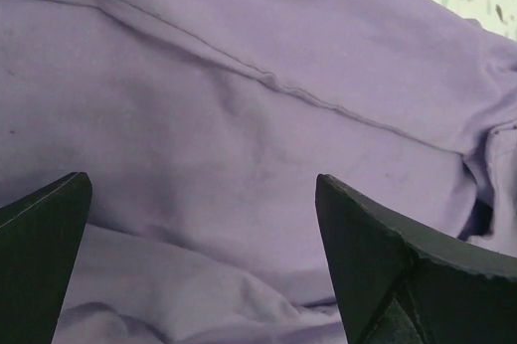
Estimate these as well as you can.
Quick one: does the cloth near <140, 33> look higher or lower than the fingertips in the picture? Higher.
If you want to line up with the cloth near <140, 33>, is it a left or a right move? Left.
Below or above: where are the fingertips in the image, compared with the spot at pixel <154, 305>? Above.
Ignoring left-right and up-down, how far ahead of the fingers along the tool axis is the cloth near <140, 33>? 2.5 inches.
